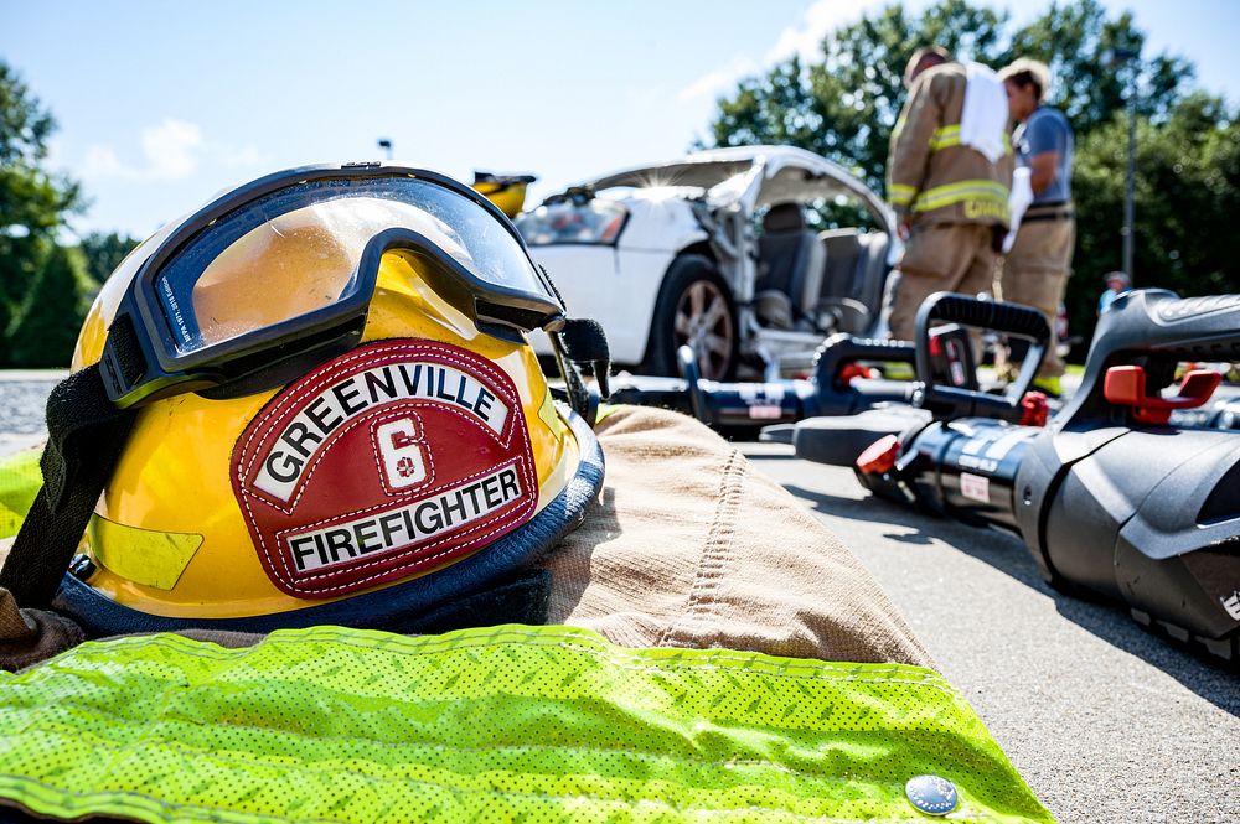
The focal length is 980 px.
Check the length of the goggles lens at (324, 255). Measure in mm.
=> Maybe 156 millimeters.
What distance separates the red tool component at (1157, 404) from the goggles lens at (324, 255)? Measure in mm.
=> Around 505 millimeters.
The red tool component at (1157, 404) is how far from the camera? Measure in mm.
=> 614 millimeters.
